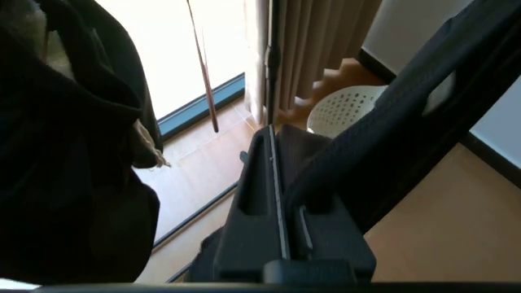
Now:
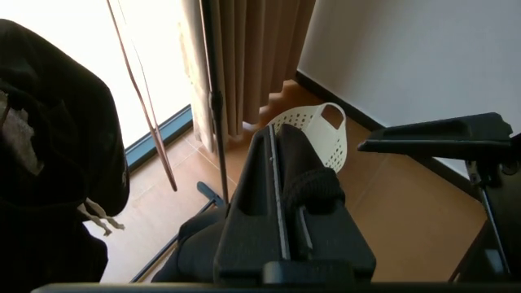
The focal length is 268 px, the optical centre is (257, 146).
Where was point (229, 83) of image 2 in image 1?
[287, 51]
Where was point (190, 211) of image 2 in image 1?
[229, 177]
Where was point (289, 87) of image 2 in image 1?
[348, 65]
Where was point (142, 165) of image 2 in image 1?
[190, 127]
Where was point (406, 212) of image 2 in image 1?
[464, 218]
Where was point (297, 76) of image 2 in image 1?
[360, 54]
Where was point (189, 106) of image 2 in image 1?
[243, 74]
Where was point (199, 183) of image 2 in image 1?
[242, 153]
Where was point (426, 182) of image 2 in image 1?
[496, 191]
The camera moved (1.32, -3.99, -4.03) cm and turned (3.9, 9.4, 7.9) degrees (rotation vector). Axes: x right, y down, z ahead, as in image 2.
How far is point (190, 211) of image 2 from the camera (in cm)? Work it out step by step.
Match in image 1: (229, 177)
Lens distortion: small
With the camera's turn undone = (229, 177) rotated by (-3.9, -9.4, -7.9) degrees = (189, 204)
Shift in y = 204 - 211 = -7 px, too small to triangulate
Estimated depth ≈ 129.4 cm
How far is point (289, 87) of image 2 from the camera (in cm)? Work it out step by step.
Match in image 1: (348, 65)
Lens distortion: small
With the camera's turn undone = (348, 65) rotated by (-3.9, -9.4, -7.9) degrees = (290, 79)
Shift in y = 79 - 87 = -8 px, too small to triangulate
Estimated depth ≈ 180.2 cm
